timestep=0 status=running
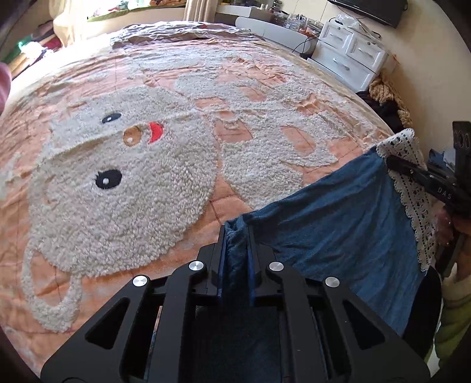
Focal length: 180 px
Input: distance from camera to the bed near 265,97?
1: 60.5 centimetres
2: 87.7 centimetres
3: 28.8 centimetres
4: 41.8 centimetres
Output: 3
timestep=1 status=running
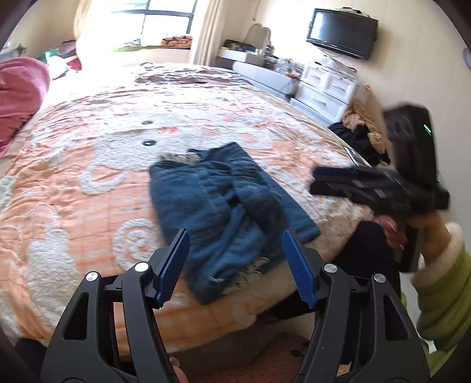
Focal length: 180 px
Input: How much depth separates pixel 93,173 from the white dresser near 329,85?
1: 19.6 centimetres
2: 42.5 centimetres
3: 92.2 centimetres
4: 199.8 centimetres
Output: 3
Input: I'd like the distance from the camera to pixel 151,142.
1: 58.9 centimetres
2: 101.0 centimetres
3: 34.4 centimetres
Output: 3
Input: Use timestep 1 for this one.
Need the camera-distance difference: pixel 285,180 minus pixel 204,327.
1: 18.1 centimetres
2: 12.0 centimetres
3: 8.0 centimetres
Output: 1
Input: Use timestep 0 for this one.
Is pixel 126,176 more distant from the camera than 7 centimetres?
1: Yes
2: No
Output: 1
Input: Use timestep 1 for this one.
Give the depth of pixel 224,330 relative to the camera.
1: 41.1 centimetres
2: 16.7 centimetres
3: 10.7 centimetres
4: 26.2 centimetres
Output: 2
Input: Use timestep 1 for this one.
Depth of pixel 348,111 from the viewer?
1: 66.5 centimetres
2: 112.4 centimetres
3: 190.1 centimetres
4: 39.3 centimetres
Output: 2
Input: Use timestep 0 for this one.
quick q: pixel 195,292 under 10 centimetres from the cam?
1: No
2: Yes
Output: 2
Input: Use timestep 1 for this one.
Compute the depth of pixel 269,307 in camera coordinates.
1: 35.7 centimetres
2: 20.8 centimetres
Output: 2
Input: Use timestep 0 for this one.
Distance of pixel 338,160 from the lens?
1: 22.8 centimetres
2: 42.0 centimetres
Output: 1
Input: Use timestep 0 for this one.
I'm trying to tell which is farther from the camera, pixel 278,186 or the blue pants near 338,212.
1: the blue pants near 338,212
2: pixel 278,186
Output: 2
